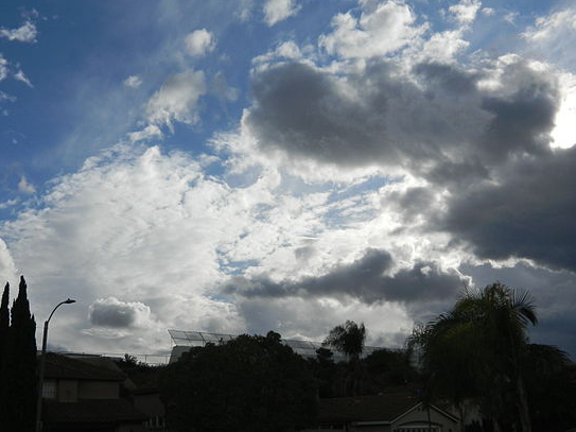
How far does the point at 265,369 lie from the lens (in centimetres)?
4232

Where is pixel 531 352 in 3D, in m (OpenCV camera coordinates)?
(8.40, 4.74, 20.69)

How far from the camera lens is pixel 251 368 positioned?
4240cm

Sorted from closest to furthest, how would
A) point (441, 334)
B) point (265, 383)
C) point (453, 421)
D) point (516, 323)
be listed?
point (516, 323), point (441, 334), point (265, 383), point (453, 421)

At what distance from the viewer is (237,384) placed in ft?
137

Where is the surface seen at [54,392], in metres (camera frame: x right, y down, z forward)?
(-18.44, 13.92, 44.33)

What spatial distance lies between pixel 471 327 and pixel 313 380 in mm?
25476

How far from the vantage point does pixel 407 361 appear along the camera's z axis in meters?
29.9

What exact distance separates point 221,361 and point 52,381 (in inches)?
554

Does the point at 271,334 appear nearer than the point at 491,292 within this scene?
No

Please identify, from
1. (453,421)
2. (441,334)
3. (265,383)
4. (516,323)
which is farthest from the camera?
(453,421)

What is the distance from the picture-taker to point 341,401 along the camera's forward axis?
183 ft

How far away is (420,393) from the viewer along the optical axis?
37.6 meters

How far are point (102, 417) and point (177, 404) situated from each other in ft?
20.1

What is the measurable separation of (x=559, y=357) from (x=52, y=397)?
37540 millimetres

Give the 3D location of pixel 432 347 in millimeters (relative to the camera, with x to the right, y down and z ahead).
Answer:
(6085, 5591, 25064)

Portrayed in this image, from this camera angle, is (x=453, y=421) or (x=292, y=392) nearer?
(x=292, y=392)

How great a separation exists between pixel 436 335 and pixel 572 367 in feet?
19.3

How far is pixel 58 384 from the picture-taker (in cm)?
4479

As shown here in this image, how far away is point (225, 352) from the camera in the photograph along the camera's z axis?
4309 centimetres

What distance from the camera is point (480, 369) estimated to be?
20.2m

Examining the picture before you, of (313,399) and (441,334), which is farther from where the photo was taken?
(313,399)

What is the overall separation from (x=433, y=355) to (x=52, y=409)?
1228 inches
